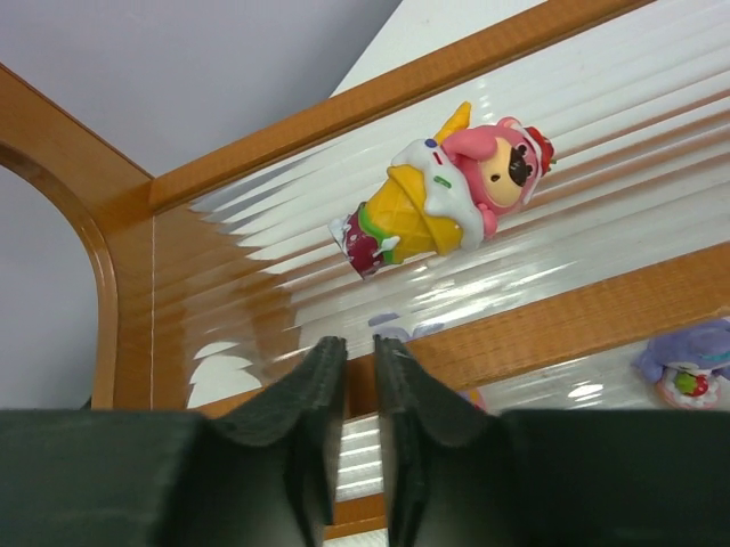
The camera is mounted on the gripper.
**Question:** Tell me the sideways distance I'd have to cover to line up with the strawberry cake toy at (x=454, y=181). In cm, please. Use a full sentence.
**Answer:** Measured left/right from the fingertips, the strawberry cake toy at (x=454, y=181) sits 3.1 cm to the right.

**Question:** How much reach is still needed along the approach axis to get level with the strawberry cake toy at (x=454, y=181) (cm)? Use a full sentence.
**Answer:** Along the tool axis, the strawberry cake toy at (x=454, y=181) sits beyond the tool tip by 2.9 cm.

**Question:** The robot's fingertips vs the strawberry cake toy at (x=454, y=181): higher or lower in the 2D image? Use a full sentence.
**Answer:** In the 2D image, the robot's fingertips appear lower than the strawberry cake toy at (x=454, y=181).

